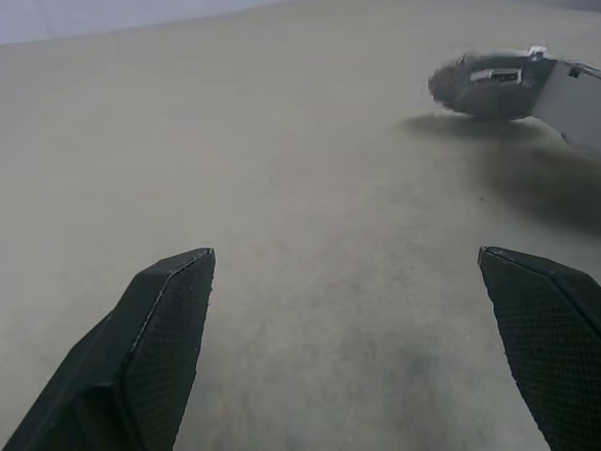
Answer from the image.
Operator: What depth would a depth sensor at the camera report for pixel <436, 323>? No need to be exact.
Robot: Estimated at 15 centimetres.
Operator: What depth would a depth sensor at the camera report for pixel <225, 448>? No need to be exact.
Robot: Estimated at 12 centimetres.
Operator: What depth would a depth sensor at the camera report for pixel <330, 183>? No need to be exact.
Robot: Estimated at 23 centimetres.
Operator: What depth would a depth sensor at the camera report for pixel <162, 246>? No need to be exact.
Robot: Estimated at 20 centimetres.
Operator: What depth would a depth sensor at the camera report for pixel <468, 167>? No need to be exact.
Robot: Estimated at 24 centimetres.
Operator: What depth would a depth sensor at the camera report for pixel <448, 441>? No need to be exact.
Robot: Estimated at 12 centimetres.
Operator: Give the depth of pixel <402, 379> relative to the camera. No need to be exact.
Robot: Its depth is about 13 centimetres.
